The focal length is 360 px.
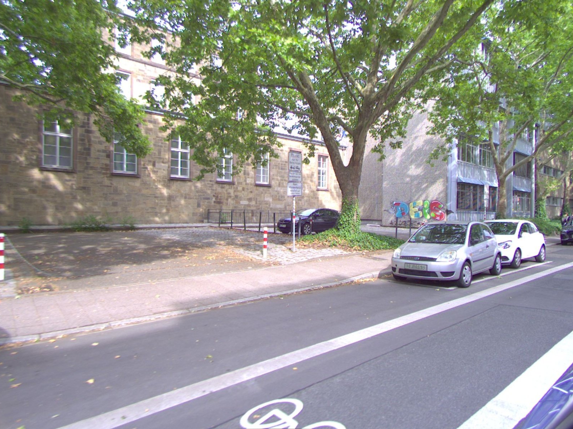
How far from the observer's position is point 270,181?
29357mm

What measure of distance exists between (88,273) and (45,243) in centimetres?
652

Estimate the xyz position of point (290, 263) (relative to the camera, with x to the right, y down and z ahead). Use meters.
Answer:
(0.11, 1.32, 10.09)

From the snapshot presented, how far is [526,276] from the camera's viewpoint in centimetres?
911

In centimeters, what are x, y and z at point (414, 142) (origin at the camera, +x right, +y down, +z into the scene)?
(1074, -578, 3003)

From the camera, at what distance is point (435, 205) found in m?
28.7

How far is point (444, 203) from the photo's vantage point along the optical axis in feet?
92.4

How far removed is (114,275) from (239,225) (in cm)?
1637

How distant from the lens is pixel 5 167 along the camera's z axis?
1790 centimetres

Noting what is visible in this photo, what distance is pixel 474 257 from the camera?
8.21 m

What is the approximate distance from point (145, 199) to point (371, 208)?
20053mm

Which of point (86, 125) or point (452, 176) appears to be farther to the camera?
point (452, 176)

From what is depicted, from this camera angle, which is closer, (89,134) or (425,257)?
(425,257)

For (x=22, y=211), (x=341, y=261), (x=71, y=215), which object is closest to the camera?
(x=341, y=261)

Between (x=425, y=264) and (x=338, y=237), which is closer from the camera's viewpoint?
(x=425, y=264)

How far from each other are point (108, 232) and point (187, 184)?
756 cm

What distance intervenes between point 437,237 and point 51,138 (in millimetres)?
20329

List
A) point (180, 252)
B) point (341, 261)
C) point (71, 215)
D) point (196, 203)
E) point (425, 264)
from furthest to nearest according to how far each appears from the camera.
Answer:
point (196, 203) → point (71, 215) → point (180, 252) → point (341, 261) → point (425, 264)

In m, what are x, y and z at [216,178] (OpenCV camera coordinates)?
(-5.11, -2.52, 25.90)

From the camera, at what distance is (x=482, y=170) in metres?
30.6

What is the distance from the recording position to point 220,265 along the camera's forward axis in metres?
9.39

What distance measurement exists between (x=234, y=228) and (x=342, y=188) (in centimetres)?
887

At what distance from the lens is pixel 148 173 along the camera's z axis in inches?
892
